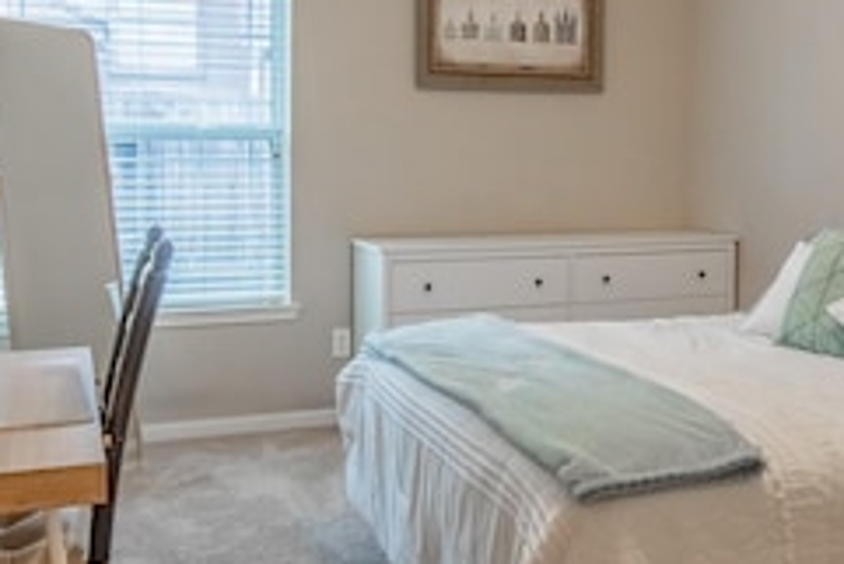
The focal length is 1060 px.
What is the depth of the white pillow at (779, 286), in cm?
323.2
